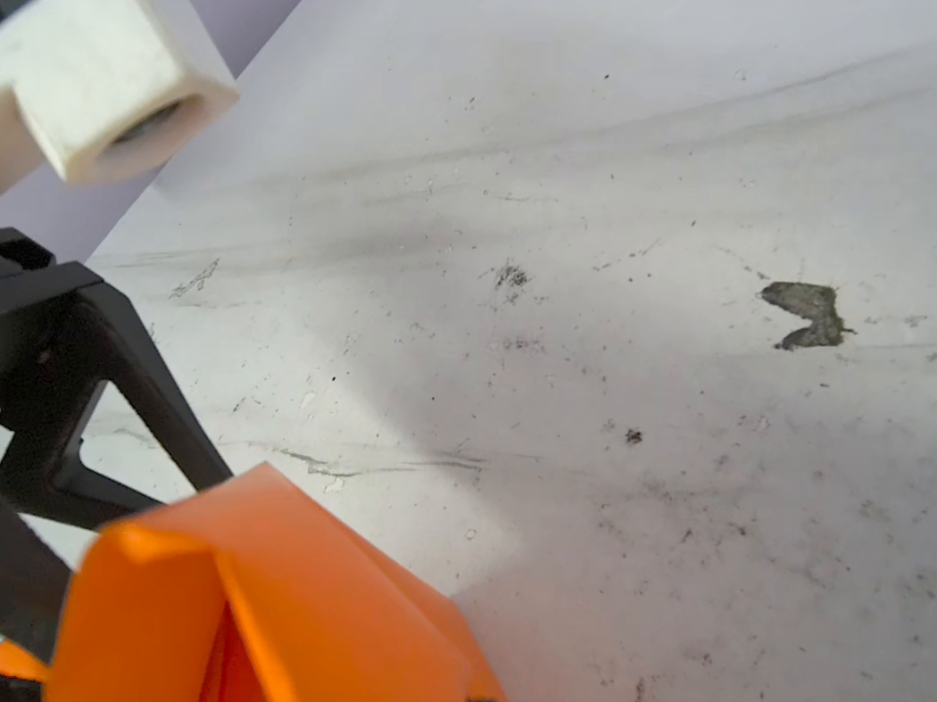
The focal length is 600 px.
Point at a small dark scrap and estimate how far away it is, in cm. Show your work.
Location: (807, 314)
Opposite edges: (801, 281), (807, 347)
Size in pixels = √((807 - 801)² + (347 - 281)²) = 66 px
Physical size ≈ 2.4 cm
Depth = focal length × physical size / size in pixels = 600 × 2.4 / 66 = 21.8 cm
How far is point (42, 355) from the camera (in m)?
0.158
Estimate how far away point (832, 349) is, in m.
0.208
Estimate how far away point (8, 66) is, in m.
0.092
